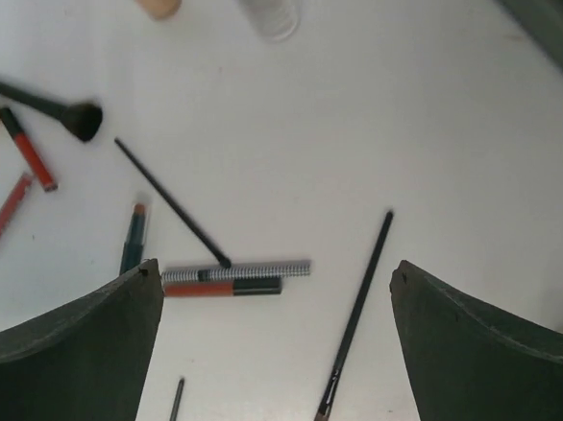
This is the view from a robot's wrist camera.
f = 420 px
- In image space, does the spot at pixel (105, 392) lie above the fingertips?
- no
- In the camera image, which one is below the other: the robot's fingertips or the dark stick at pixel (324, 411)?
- the dark stick at pixel (324, 411)
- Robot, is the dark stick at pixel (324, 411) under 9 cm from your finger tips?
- no
